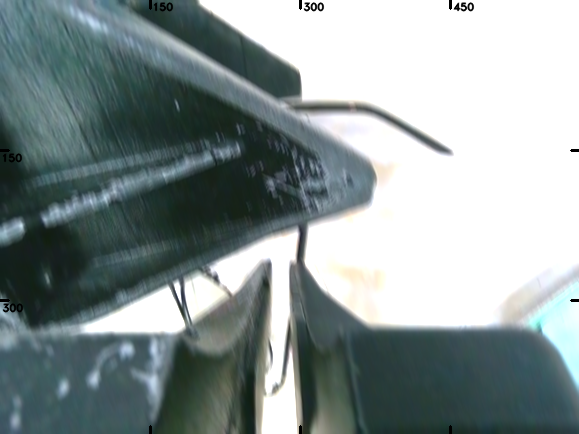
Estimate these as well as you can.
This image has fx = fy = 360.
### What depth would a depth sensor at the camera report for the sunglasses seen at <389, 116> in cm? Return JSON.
{"value_cm": 18.1}

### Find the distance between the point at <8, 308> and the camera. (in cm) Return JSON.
{"value_cm": 6.1}

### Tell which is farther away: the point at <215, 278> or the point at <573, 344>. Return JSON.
{"value": "point at <215, 278>"}

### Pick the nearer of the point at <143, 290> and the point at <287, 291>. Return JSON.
{"value": "point at <143, 290>"}

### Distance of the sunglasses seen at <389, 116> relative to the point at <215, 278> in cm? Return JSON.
{"value_cm": 13.1}

